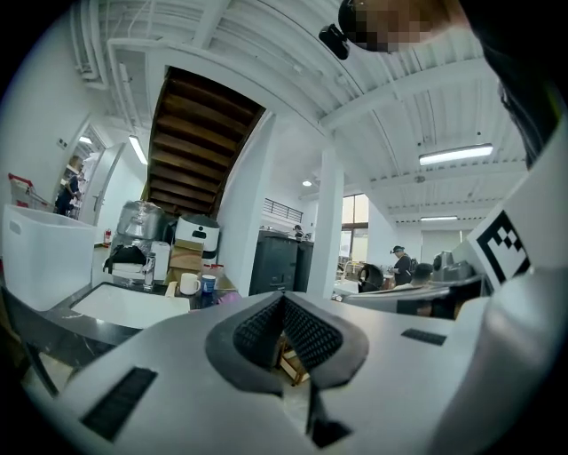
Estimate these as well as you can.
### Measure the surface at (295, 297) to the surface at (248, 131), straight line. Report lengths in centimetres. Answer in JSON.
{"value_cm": 200.9}

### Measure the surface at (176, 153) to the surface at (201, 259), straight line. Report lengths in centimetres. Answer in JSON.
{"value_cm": 162.4}

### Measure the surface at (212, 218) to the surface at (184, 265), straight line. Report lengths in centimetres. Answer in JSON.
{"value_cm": 156.2}

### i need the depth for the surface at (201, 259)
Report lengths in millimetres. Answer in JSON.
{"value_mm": 1249}

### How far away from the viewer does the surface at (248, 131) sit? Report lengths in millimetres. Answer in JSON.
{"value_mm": 1532}

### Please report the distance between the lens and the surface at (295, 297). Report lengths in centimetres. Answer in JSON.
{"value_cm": 9.9}

